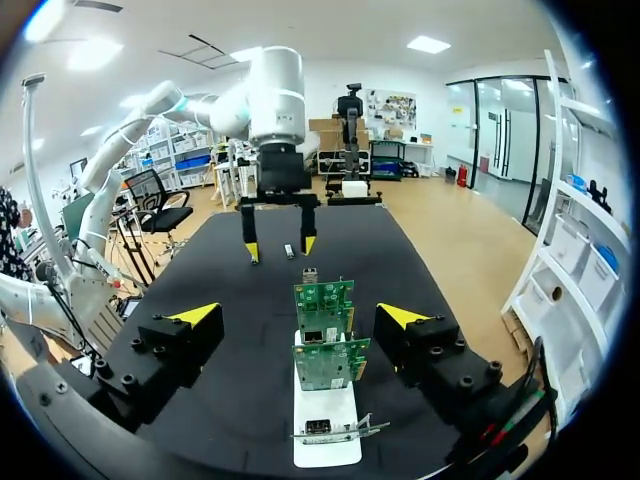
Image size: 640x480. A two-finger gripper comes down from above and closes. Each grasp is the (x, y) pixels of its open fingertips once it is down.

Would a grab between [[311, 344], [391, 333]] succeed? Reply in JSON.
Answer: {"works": false, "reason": "slips"}

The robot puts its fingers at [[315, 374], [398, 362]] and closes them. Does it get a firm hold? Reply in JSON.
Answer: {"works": false, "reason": "slips"}

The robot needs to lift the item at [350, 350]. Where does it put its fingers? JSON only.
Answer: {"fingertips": [[288, 361], [371, 355]]}

